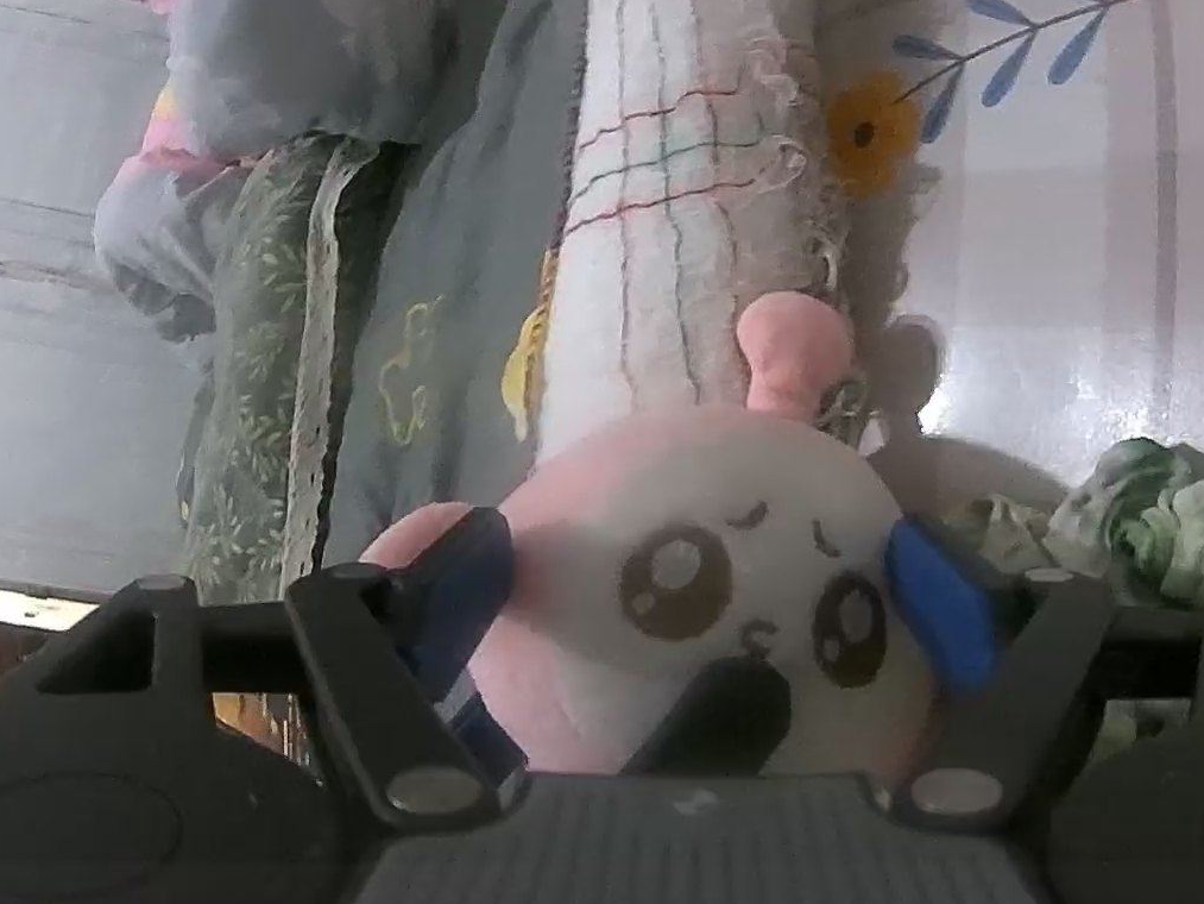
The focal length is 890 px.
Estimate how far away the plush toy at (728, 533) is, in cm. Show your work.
Physical size ≈ 5.7 cm
Edge pixels: (511, 529), (888, 537)
Size in pixels = √((888 − 511)² + (537 − 529)²) = 377 px
Depth = focal length × physical size ÷ size in pixels = 890 × 5.7 ÷ 377 = 13.5 cm
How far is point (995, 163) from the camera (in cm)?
19.2
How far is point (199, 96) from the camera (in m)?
0.45
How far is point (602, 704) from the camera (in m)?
0.12
